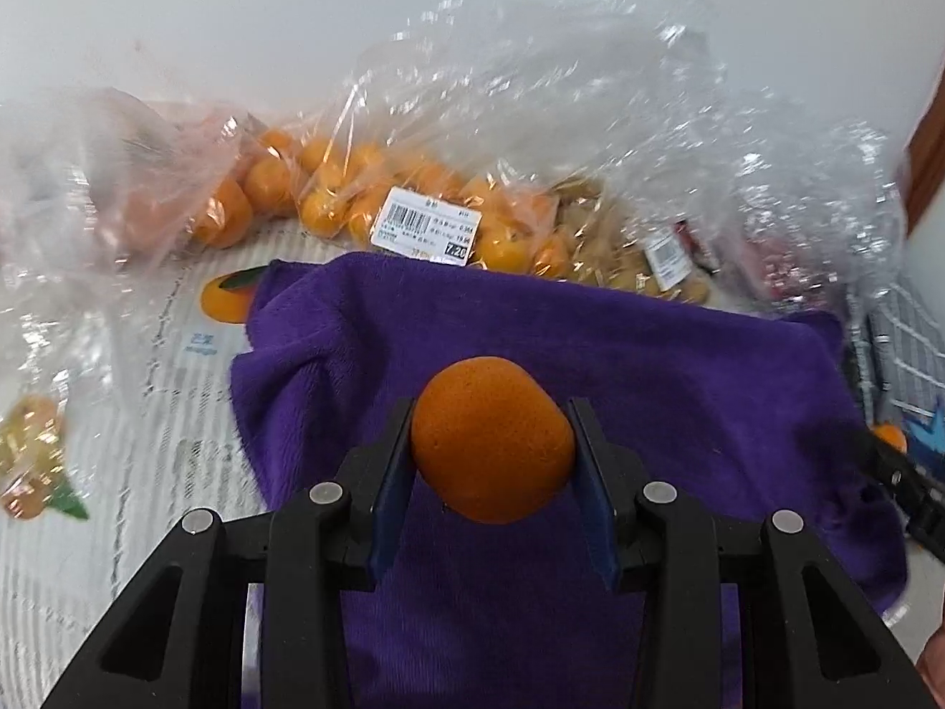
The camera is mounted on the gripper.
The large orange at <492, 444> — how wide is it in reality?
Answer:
About 3.5 cm
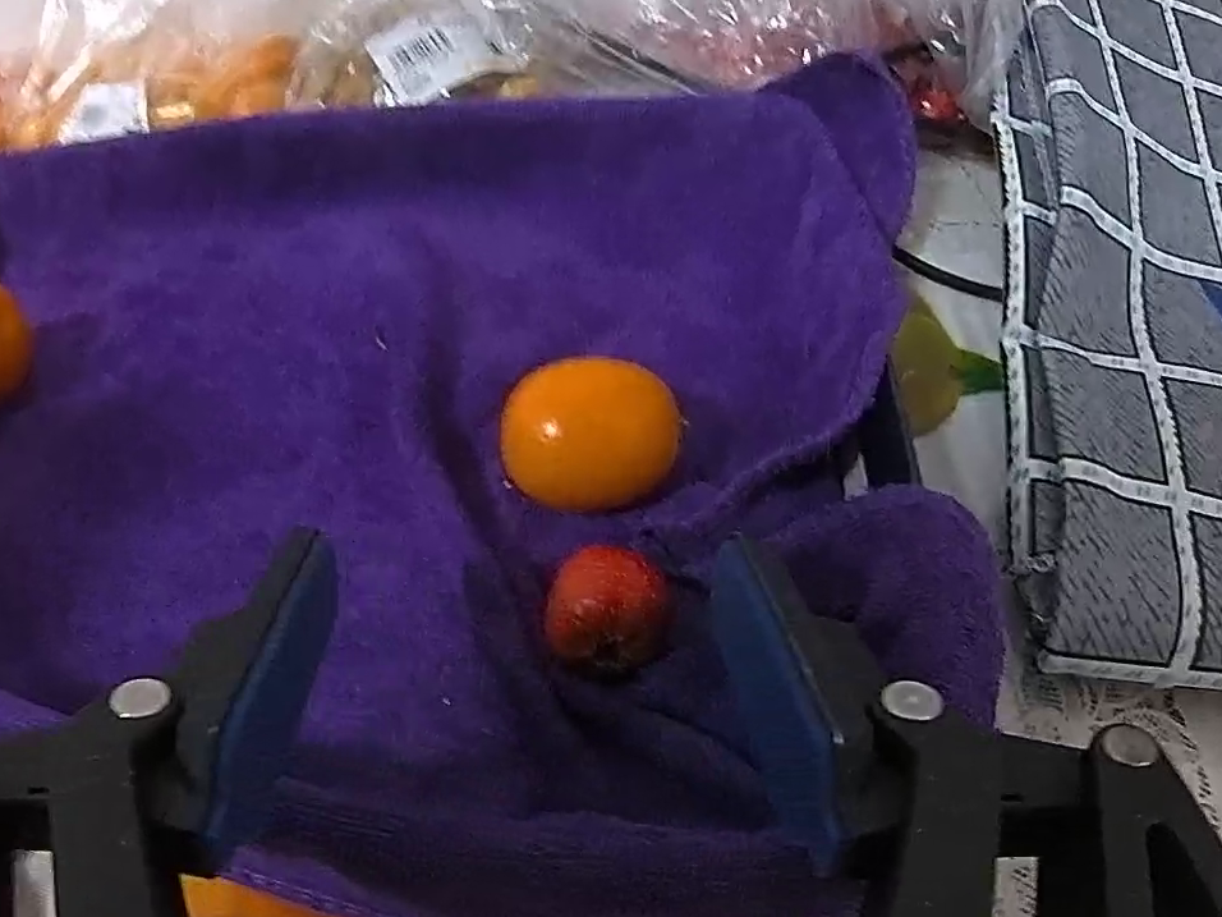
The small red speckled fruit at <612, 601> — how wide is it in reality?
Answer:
About 2.1 cm
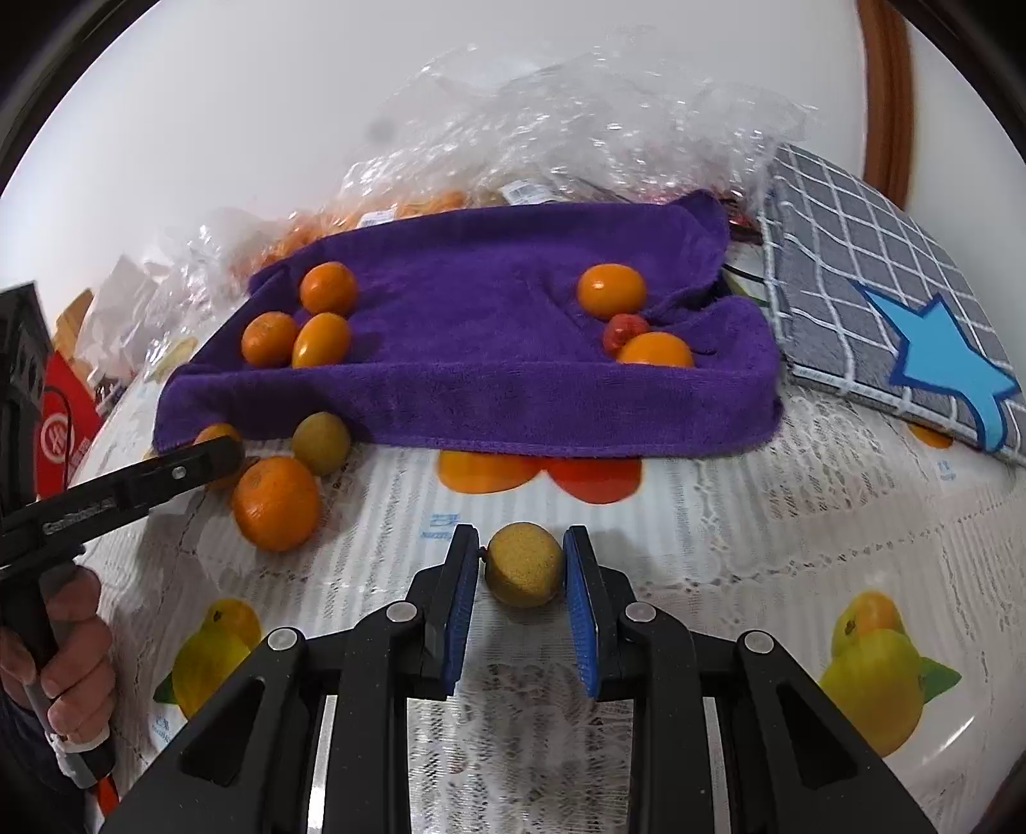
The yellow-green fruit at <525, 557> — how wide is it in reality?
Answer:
About 2.2 cm
